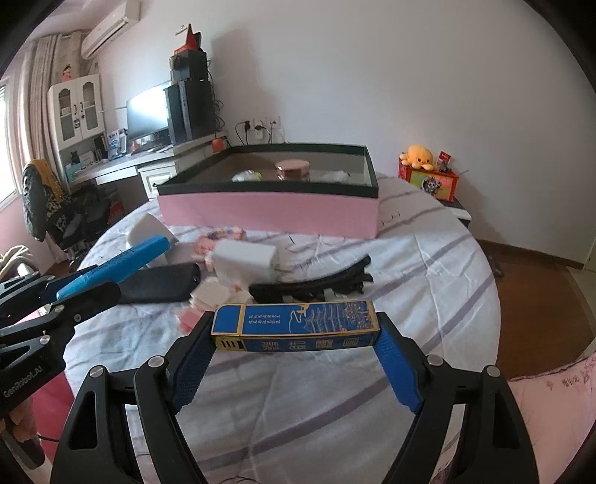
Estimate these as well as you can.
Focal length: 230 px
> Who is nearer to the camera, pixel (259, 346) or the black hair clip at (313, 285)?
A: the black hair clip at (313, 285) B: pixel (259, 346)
B
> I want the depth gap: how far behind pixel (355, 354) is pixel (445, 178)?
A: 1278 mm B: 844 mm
B
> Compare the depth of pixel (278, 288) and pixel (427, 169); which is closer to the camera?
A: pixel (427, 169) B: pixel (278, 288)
B
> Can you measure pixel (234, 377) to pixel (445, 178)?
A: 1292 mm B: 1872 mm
A
